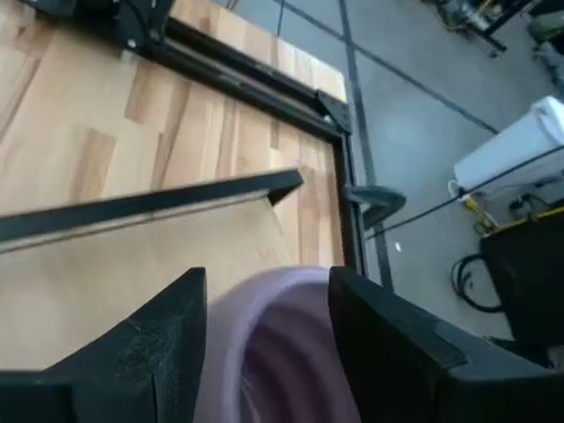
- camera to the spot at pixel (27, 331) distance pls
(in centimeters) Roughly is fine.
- About 16 cm
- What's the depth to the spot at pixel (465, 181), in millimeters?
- About 2576 mm
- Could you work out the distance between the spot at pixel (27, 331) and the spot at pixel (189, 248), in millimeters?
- About 91 mm
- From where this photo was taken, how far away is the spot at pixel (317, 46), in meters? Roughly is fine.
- About 2.45 m
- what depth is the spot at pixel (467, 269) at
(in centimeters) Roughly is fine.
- About 214 cm
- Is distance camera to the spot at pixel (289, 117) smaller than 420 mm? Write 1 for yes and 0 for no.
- 0
